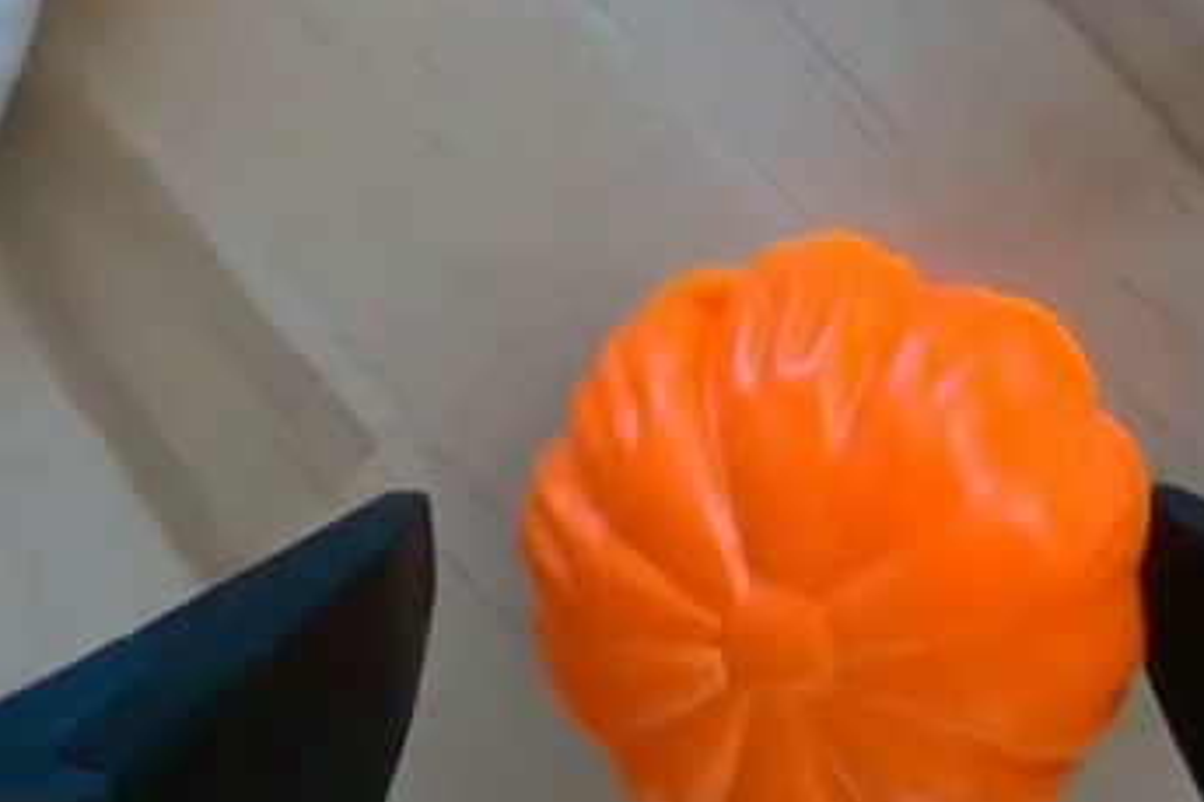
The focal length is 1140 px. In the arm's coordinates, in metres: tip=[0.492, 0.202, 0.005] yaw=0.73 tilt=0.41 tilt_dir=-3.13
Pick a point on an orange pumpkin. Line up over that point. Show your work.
Orange pumpkin: at (831, 590)
Spot straight below the gripper: (785, 535)
Offset right in the picture ≈ 0.008 m
Offset up in the picture ≈ 0.002 m
Picture right, in the arm's axes = (cos(yaw), sin(yaw)) = (cos(0.73), sin(0.73)) = (0.745, 0.667)
Picture up, in the arm's axes = (-sin(yaw), cos(yaw)) = (-0.667, 0.745)
Move = offset right × picture right + offset up × picture up = 0.008 × (0.745, 0.667) + 0.002 × (-0.667, 0.745) = (0.005, 0.007) m
Target = tip + move = (0.492, 0.202) + (0.005, 0.007) = (0.497, 0.209) m
Length of the move = √(0.005² + 0.007²) = 0.009 m
Lined up to begin with (within 0.02 m)? 0.009 < 0.02, so yes
